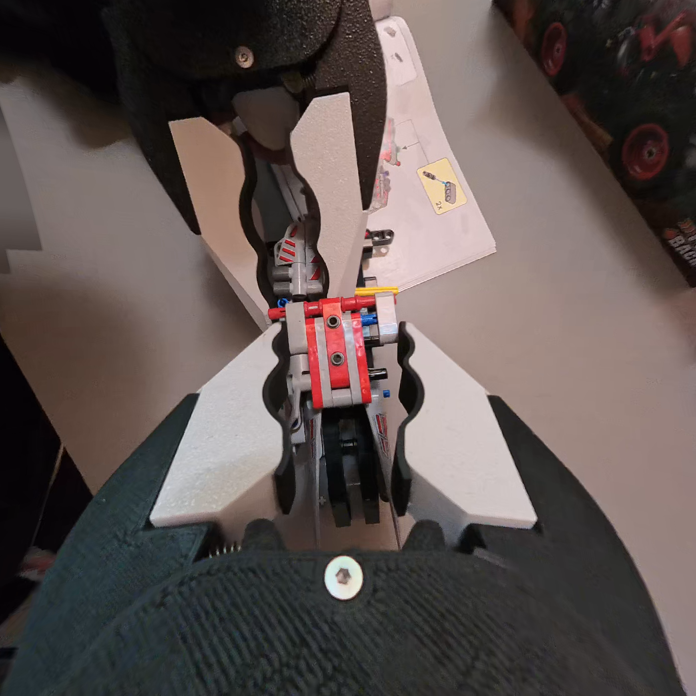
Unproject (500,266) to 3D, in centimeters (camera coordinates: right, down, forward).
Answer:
(11.1, -5.9, 23.6)

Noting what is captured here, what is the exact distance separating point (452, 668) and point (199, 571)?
38 millimetres

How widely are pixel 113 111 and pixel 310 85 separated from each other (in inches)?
8.21

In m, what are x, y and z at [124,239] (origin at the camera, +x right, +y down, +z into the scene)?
(-0.158, -0.077, 0.228)

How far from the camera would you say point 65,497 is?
0.278 metres

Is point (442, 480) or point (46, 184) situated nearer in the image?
point (442, 480)

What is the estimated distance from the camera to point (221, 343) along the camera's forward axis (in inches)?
8.85

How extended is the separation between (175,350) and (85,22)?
0.213 metres

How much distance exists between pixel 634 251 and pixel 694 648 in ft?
0.904

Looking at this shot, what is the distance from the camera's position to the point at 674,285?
0.238 m

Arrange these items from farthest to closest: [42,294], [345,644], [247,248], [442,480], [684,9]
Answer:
1. [42,294]
2. [684,9]
3. [247,248]
4. [442,480]
5. [345,644]

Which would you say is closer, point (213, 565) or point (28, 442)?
point (213, 565)

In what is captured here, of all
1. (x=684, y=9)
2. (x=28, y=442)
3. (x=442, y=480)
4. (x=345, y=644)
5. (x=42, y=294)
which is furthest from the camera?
(x=28, y=442)

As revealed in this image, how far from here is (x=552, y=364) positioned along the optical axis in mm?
231

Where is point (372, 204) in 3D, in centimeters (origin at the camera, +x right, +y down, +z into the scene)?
(1.8, -10.5, 23.6)

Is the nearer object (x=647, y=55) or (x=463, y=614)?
(x=463, y=614)

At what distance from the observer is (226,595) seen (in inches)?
1.84

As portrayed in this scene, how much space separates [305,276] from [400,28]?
0.213 metres

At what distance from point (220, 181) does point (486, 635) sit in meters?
0.153

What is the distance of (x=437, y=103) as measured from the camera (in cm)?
24.4

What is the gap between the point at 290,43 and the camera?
0.360 feet

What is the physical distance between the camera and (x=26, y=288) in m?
0.223

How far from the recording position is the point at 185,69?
0.111m
